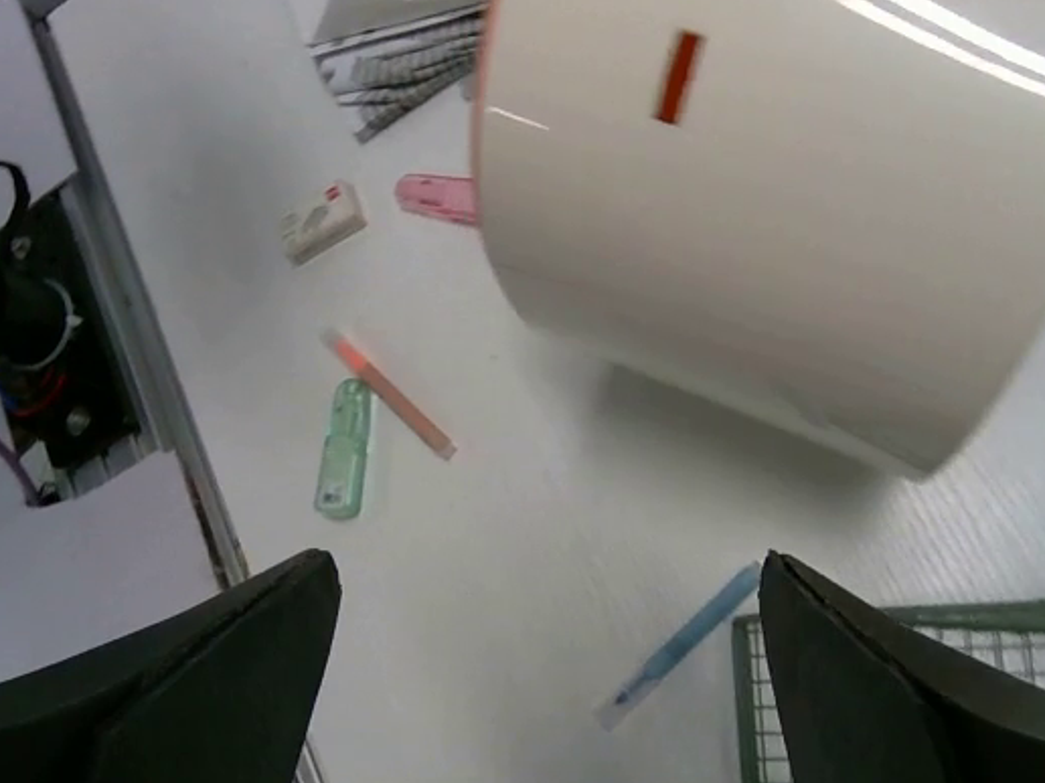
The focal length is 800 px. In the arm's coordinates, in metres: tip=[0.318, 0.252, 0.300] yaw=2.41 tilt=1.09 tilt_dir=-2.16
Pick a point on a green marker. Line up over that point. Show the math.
Green marker: pixel (341, 484)
Going straight down, the gripper lands at: (708, 606)
Offset right in the picture ≈ -0.218 m
Offset up in the picture ≈ 0.073 m
Picture right, in the arm's axes = (cos(yaw), sin(yaw)) = (cos(2.41), sin(2.41)) = (-0.744, 0.668)
Picture up, in the arm's axes = (-sin(yaw), cos(yaw)) = (-0.668, -0.744)
Move = offset right × picture right + offset up × picture up = -0.218 × (-0.744, 0.668) + 0.073 × (-0.668, -0.744) = (0.113, -0.200) m
Goal = tip + move = (0.318, 0.252) + (0.113, -0.200) = (0.431, 0.052) m
Distance to move = √(0.113² + (-0.200)²) = 0.230 m
Lined up to begin with (within 0.02 m)? 0.230 ≥ 0.02, so no
